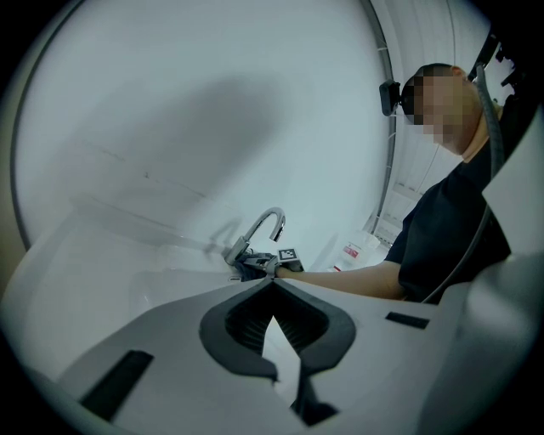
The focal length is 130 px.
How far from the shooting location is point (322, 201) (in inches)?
30.62

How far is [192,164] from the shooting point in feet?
0.942

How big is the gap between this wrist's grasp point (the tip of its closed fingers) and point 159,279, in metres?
0.327

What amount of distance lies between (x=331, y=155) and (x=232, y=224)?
0.619 meters

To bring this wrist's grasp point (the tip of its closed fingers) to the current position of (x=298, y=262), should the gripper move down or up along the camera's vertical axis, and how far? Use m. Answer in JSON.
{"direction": "down", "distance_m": 0.084}

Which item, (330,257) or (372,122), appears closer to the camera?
(372,122)

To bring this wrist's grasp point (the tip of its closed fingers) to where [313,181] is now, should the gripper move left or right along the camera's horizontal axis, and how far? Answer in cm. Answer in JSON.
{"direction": "right", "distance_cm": 20.0}

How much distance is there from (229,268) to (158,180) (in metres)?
0.350

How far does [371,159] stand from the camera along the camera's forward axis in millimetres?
1096

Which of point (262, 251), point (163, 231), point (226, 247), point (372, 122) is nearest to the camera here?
point (163, 231)

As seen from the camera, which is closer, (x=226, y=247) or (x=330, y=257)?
(x=226, y=247)

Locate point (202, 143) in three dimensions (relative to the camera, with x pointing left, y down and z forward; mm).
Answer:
(177, -186, 278)

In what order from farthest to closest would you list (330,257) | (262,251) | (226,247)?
(330,257), (262,251), (226,247)

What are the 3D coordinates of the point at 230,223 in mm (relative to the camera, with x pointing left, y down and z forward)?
(146, 28, 439)

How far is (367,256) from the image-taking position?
92.2 cm

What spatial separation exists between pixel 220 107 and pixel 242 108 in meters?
0.063

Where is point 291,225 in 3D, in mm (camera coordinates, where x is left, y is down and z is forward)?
(-100, 51, 673)

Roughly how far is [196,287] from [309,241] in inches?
31.58

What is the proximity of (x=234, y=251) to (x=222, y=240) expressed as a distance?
0.063 m

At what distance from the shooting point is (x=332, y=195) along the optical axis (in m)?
0.832

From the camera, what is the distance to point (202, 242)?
1.302 ft

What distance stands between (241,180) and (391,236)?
5.753 meters

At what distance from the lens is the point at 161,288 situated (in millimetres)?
223

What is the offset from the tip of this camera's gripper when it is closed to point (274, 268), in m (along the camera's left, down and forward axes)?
(0.003, 0.098, 0.245)

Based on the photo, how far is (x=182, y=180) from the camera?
0.289 metres

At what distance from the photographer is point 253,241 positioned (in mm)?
551

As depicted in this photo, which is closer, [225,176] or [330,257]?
[225,176]
